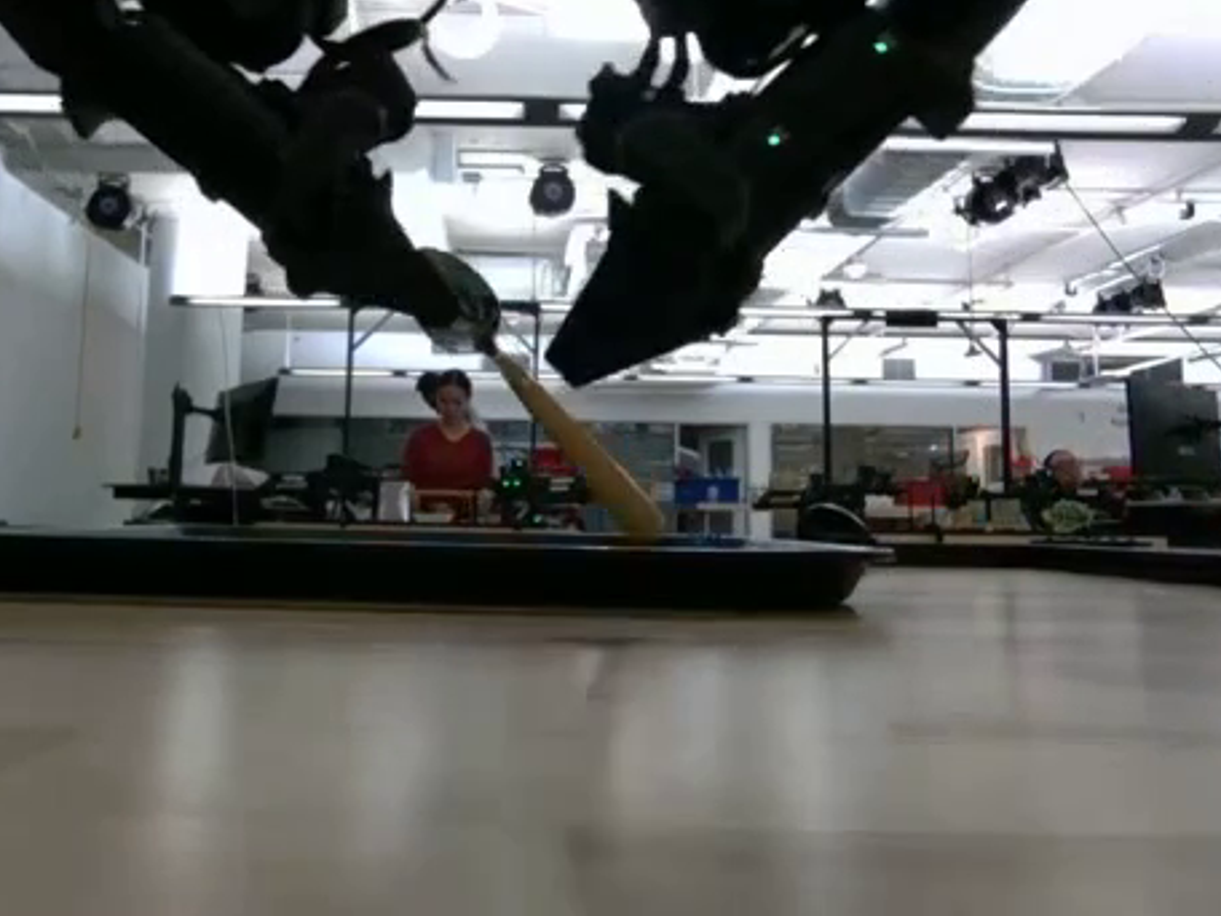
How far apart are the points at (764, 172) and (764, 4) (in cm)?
7.5
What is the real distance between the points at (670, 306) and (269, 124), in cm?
21.5
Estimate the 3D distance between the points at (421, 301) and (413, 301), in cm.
0.4
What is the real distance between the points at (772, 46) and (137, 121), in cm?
30.5
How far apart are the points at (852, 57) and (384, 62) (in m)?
0.222
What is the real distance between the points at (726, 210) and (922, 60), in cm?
14.0
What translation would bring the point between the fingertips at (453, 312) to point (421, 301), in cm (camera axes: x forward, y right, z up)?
-1.2, -1.6, 0.4
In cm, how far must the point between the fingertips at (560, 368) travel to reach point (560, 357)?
2.4
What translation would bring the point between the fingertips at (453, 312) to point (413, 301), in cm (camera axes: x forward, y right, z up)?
-1.3, -2.0, 0.4
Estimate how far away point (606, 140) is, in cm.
33.4
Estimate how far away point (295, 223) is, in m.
0.385
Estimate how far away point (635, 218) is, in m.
0.362
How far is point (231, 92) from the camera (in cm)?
42.4
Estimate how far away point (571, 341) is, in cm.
39.1
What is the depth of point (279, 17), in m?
0.443
